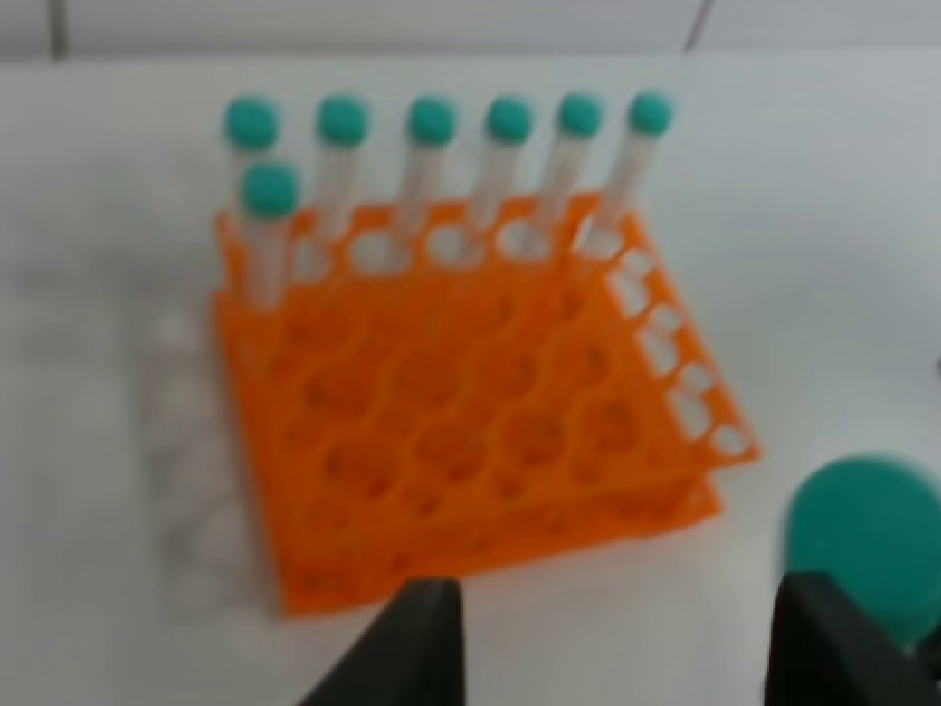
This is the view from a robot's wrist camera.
the orange test tube rack at <455, 415> lateral side:
Left.
end effector to the orange test tube rack at <455, 415> axial:
29.6 cm.
